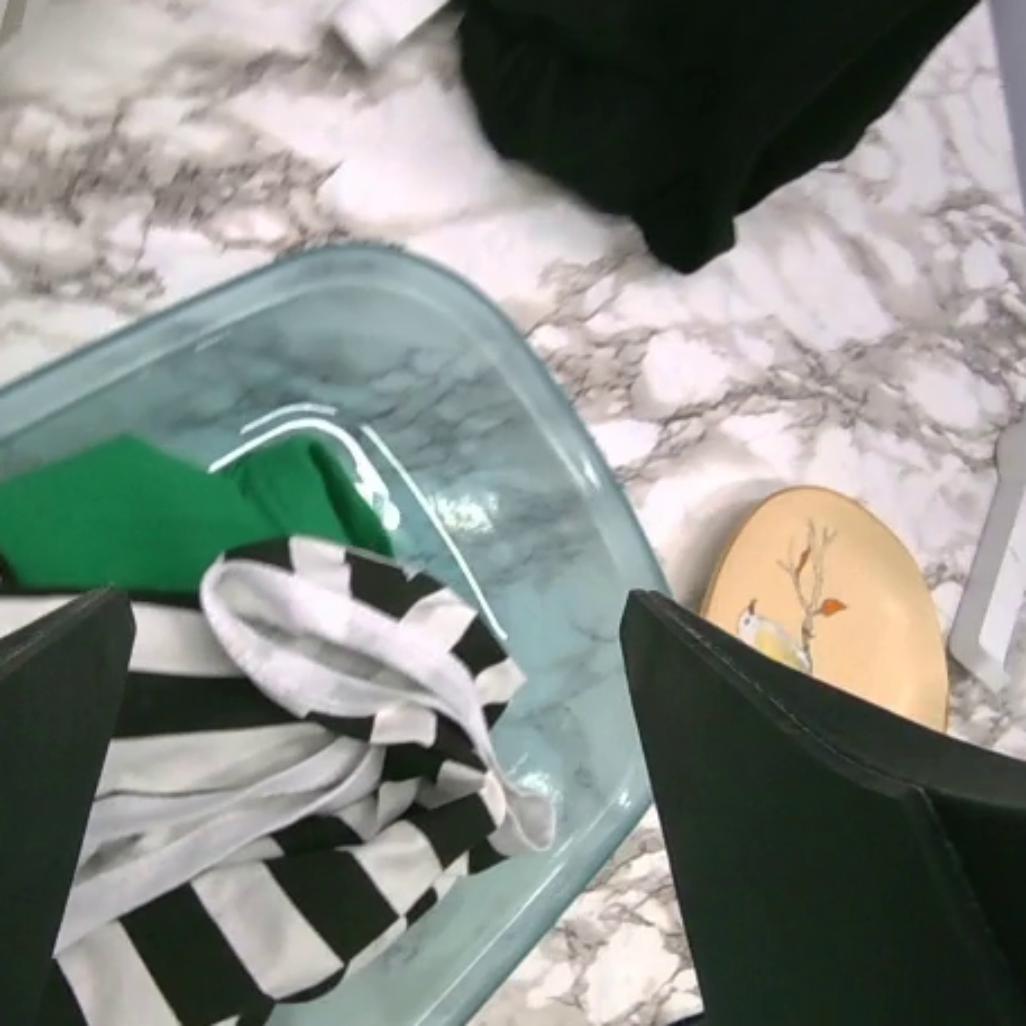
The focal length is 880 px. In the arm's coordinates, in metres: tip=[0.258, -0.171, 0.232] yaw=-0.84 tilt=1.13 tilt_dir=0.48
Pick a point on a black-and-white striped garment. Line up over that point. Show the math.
Black-and-white striped garment: at (304, 782)
Spot straight below the gripper: (198, 638)
Offset right in the image ≈ 0.031 m
Offset up in the image ≈ -0.041 m
Image right, in the arm's axes = (cos(yaw), sin(yaw)) = (cos(-0.84), sin(-0.84)) = (0.667, -0.745)
Image up, in the arm's axes = (-sin(yaw), cos(yaw)) = (0.745, 0.667)
Move = offset right * image right + offset up * image up = 0.031 * (0.667, -0.745) + (-0.041) * (0.745, 0.667) = (-0.010, -0.050) m
New position = tip + move = (0.258, -0.171) + (-0.010, -0.050) = (0.248, -0.221) m
Distance to move = sqrt((-0.010)^2 + (-0.050)^2) = 0.051 m
Lined up to begin with (within 0.02 m)? 0.051 >= 0.02, so no
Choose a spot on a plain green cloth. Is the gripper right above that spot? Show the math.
Plain green cloth: at (124, 515)
Spot straight below the gripper: (198, 638)
Offset right in the image ≈ -0.018 m
Offset up in the image ≈ 0.039 m
Image right, in the arm's axes = (cos(yaw), sin(yaw)) = (cos(-0.84), sin(-0.84)) = (0.667, -0.745)
Image up, in the arm's axes = (-sin(yaw), cos(yaw)) = (0.745, 0.667)
Move = offset right * image right + offset up * image up = -0.018 * (0.667, -0.745) + 0.039 * (0.745, 0.667) = (0.017, 0.039) m
New position = tip + move = (0.258, -0.171) + (0.017, 0.039) = (0.275, -0.132) m
Distance to move = sqrt(0.017^2 + 0.039^2) = 0.043 m
Lined up (within 0.02 m)? 0.043 >= 0.02, so no
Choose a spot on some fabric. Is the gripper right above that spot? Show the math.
Fabric: at (672, 86)
Spot straight below the gripper: (198, 638)
Offset right in the image ≈ 0.227 m
Offset up in the image ≈ 0.272 m
Image right, in the arm's axes = (cos(yaw), sin(yaw)) = (cos(-0.84), sin(-0.84)) = (0.667, -0.745)
Image up, in the arm's axes = (-sin(yaw), cos(yaw)) = (0.745, 0.667)
Move = offset right * image right + offset up * image up = 0.227 * (0.667, -0.745) + 0.272 * (0.745, 0.667) = (0.354, 0.012) m
New position = tip + move = (0.258, -0.171) + (0.354, 0.012) = (0.612, -0.159) m
Distance to move = sqrt(0.354^2 + 0.012^2) = 0.354 m
Lined up (within 0.02 m)? 0.354 >= 0.02, so no
